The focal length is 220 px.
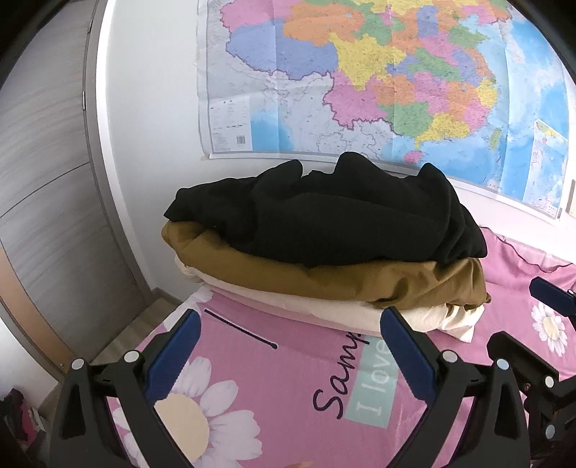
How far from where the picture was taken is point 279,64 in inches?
14.56

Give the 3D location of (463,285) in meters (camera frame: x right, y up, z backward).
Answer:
(0.194, -0.043, -0.184)

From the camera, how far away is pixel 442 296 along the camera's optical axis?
0.619ft

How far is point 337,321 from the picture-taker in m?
0.23

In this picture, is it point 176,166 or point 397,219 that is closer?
point 397,219

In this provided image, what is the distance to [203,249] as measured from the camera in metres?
0.26

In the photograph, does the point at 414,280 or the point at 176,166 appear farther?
the point at 176,166

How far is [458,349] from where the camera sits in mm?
197

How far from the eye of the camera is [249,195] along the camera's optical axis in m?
0.26

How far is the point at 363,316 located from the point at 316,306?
52 millimetres

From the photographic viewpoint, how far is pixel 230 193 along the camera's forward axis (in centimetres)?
27.5

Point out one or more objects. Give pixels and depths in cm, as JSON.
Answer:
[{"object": "big map", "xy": [378, 79], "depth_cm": 30.7}]

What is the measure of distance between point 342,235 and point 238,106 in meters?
0.46

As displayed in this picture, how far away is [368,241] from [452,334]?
185 mm

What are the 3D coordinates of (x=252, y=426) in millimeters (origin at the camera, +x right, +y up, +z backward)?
(-33, -170, -155)

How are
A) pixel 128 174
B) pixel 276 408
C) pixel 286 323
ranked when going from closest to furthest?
pixel 276 408 < pixel 286 323 < pixel 128 174

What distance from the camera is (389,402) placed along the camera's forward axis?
6.46 inches

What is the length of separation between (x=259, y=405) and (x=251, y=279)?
13.8cm
